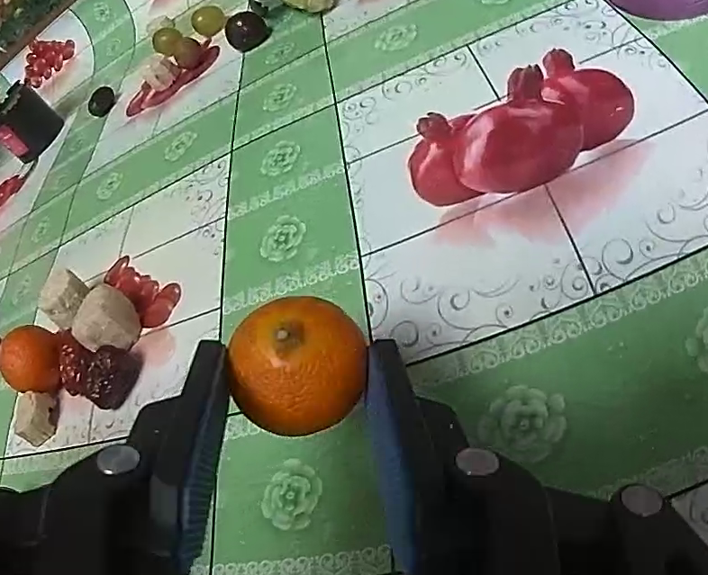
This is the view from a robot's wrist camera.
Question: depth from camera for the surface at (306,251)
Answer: 20.5 centimetres

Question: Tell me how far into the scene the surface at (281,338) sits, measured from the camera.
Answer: 11.6 centimetres

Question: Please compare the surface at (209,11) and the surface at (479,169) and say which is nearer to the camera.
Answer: The surface at (479,169)

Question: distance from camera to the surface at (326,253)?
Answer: 19.9 centimetres

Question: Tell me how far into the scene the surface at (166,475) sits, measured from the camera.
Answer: 7.7 centimetres

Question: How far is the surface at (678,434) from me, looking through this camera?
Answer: 11.3 centimetres

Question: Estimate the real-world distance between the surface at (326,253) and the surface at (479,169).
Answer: 6.2 centimetres

